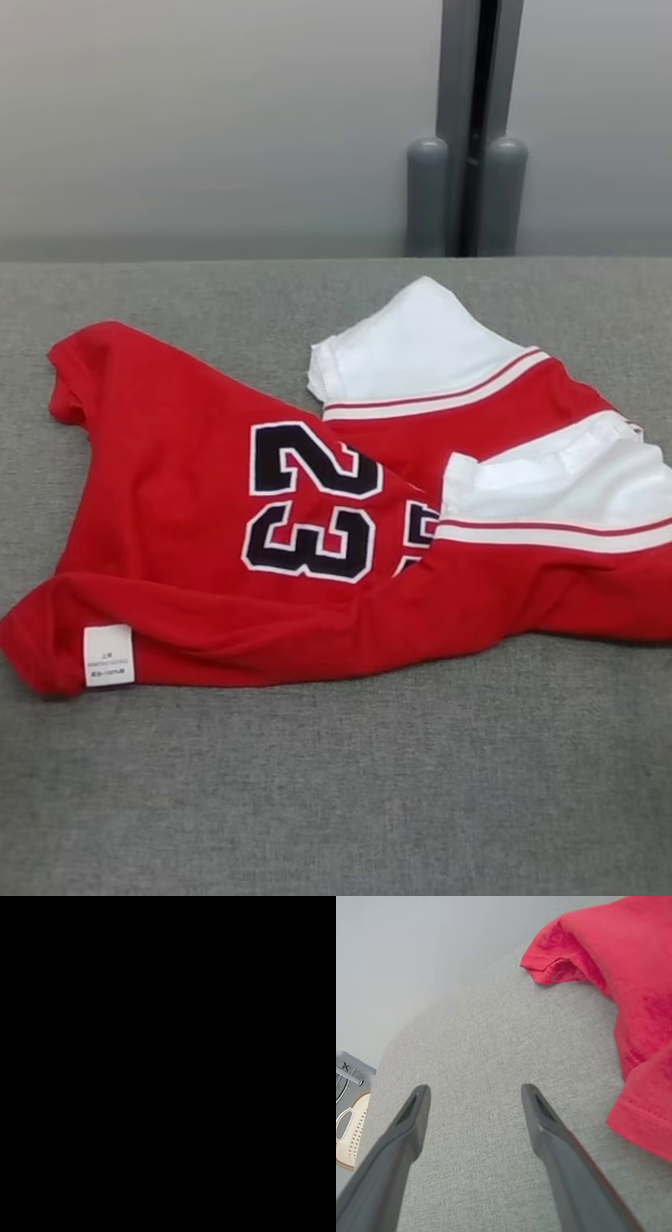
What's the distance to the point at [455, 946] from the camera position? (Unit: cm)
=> Maybe 59.0 centimeters.
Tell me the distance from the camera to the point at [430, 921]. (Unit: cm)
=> Close to 53.6 centimeters.
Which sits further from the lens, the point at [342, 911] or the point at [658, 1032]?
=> The point at [342, 911].
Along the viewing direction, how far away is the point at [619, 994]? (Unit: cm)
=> The camera is 14.9 centimeters from the point at [619, 994].
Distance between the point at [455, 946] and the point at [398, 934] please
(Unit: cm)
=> The distance is about 13.8 centimeters.
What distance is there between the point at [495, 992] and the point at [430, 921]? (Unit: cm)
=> 39.4 centimeters or so.
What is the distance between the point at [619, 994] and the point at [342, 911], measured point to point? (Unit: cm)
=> About 61.4 centimeters, straight-line.
